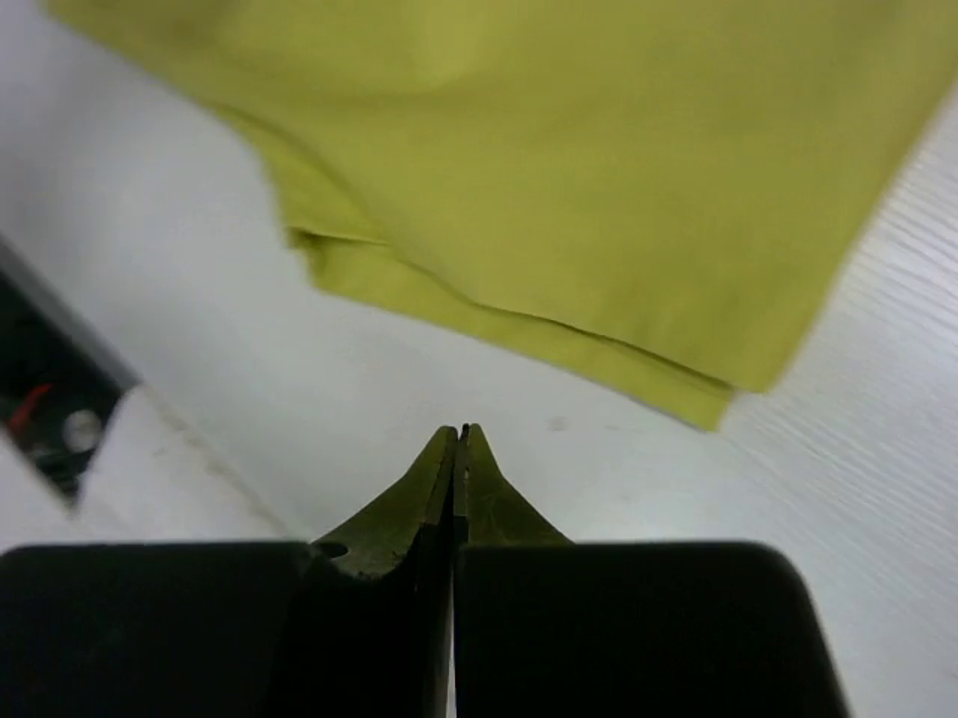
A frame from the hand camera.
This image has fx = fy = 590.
The lateral shift required before the jaws line up with the yellow cloth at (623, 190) is 2.6 inches to the right.
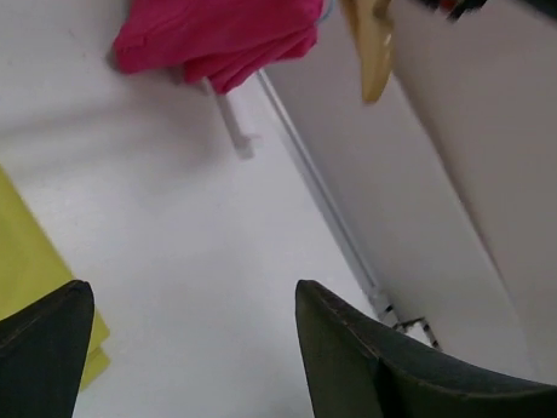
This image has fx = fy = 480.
The lateral shift required before the jaws line up with the pink garment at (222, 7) is 0.8 inches to the right.
